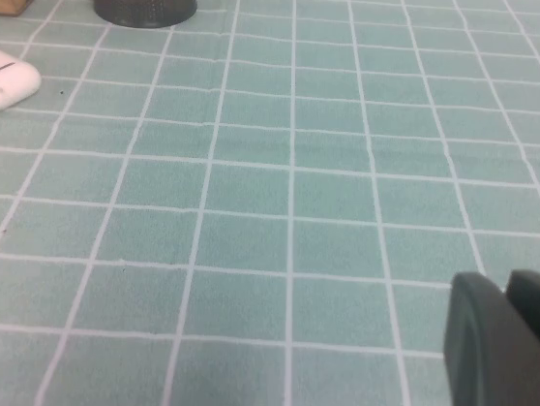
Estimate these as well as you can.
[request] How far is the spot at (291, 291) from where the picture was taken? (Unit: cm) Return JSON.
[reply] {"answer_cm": 27.9}
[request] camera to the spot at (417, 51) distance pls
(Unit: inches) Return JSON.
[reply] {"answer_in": 18.5}
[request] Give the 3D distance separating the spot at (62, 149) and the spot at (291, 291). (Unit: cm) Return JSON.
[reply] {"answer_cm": 16.1}
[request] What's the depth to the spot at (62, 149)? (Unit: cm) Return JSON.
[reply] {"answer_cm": 34.0}
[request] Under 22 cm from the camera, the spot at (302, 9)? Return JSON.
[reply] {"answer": false}
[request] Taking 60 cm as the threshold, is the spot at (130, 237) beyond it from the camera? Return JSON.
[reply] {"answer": false}
